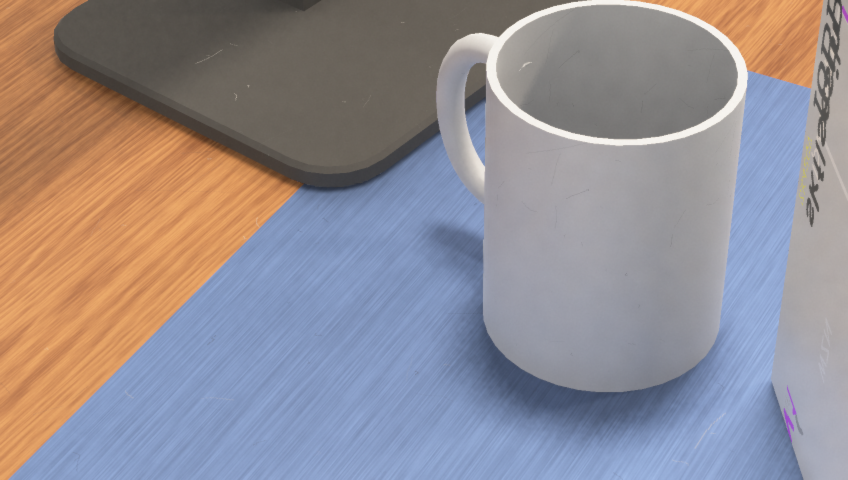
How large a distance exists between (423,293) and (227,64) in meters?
0.153

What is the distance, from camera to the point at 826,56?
57.2 cm

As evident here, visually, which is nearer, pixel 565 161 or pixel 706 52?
pixel 565 161

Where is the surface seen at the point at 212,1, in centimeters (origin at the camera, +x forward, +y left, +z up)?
(83.5, 8.9, 10.0)

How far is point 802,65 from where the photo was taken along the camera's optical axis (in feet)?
2.667

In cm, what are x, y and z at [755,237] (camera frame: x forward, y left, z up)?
(72.5, -12.1, 0.1)

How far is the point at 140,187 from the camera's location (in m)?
0.752

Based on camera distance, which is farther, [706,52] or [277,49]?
[277,49]

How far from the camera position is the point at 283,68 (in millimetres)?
795

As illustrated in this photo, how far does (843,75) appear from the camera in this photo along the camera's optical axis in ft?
1.822

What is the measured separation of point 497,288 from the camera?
0.663 metres

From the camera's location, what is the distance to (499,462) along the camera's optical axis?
63.6cm

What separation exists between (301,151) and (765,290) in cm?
18.2

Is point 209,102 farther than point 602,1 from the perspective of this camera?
Yes

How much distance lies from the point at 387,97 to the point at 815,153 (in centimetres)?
23.2

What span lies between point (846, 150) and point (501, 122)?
0.375ft

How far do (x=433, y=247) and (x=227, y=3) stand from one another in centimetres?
17.4

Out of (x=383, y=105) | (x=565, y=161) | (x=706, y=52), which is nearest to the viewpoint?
(x=565, y=161)

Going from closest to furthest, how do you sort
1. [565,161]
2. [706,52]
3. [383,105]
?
[565,161] < [706,52] < [383,105]

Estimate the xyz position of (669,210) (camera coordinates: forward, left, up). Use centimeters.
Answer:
(61.7, -7.6, 0.9)

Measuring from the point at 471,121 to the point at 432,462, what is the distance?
0.620ft

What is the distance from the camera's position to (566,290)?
638 millimetres

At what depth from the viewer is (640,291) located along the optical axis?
2.083 feet
